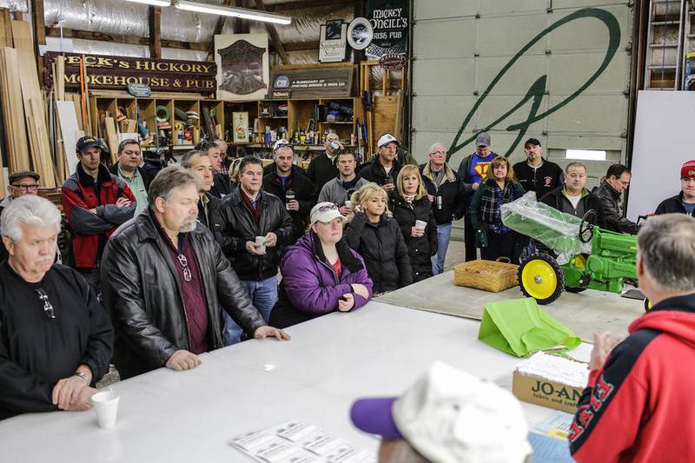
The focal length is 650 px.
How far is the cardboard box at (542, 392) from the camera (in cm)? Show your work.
Endpoints: (512, 382), (578, 401)
Physical span ≈ 25.4 cm
Span in the image = √((578 − 512)² + (401 − 382)²) = 69 px
Depth = focal length × physical span ÷ span in the image = 650 × 25.4 ÷ 69 = 239.3 cm
